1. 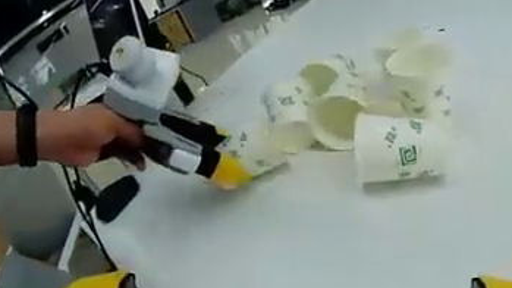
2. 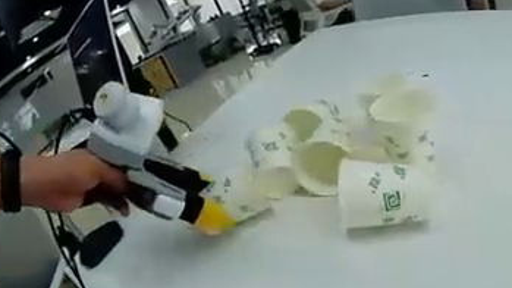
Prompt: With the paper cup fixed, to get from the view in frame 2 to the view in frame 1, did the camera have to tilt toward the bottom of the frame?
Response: yes

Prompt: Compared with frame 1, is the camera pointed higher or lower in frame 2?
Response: higher

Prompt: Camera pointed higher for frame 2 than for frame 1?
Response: yes

